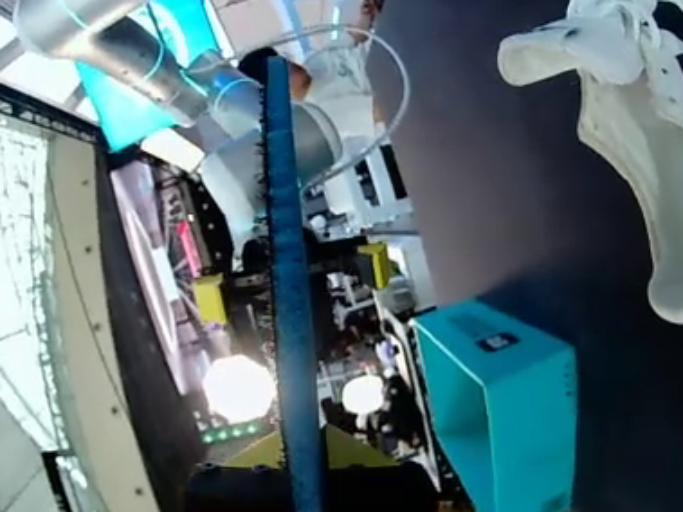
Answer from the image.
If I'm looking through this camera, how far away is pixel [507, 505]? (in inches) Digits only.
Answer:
16.5
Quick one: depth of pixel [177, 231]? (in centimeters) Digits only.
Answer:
628.8
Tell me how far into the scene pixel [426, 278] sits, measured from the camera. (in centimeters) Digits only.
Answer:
260.1
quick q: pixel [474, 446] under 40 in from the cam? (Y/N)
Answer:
Y.
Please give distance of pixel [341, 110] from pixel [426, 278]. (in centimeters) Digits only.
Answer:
149.2
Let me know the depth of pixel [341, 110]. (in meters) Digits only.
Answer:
1.435
